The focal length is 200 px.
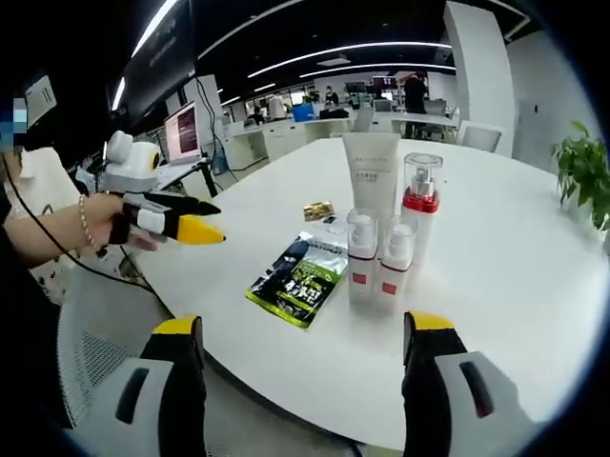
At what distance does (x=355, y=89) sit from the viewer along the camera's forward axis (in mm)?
4282

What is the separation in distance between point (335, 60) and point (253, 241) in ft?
19.427

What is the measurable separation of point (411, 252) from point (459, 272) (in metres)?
0.158

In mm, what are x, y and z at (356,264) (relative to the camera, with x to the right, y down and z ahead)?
(55, 36, 198)

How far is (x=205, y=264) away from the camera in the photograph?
1.201 feet

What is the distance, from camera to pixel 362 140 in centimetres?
18.3

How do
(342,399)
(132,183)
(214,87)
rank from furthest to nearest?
1. (214,87)
2. (132,183)
3. (342,399)

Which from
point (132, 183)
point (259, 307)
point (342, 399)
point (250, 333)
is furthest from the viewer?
point (259, 307)

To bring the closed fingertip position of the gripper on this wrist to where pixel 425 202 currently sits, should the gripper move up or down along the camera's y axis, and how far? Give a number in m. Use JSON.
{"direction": "up", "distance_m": 0.081}

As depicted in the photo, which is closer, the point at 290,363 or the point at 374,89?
the point at 290,363

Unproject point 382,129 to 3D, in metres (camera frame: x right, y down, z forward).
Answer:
(0.930, -1.156, 2.012)

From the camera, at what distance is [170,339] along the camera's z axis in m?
0.071

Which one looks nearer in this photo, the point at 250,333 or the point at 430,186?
the point at 430,186

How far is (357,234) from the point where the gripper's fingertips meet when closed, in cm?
8.4

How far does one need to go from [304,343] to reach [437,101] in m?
4.195

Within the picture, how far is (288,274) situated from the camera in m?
0.301

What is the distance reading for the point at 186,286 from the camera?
321 millimetres

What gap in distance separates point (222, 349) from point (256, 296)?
3.74 inches

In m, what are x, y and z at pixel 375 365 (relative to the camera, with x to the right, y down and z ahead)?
(0.076, 0.144, 0.167)

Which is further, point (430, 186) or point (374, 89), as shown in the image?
point (374, 89)

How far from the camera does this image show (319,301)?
9.88 inches

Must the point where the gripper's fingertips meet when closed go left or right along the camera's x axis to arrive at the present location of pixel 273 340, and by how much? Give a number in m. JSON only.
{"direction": "left", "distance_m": 0.047}

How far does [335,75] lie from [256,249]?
621.8 centimetres

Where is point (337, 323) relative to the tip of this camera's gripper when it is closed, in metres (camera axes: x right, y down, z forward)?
(0.031, 0.058, 0.094)

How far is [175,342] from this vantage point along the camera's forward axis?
70 millimetres

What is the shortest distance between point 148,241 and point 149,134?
5.673 metres

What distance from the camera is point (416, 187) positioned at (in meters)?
0.169
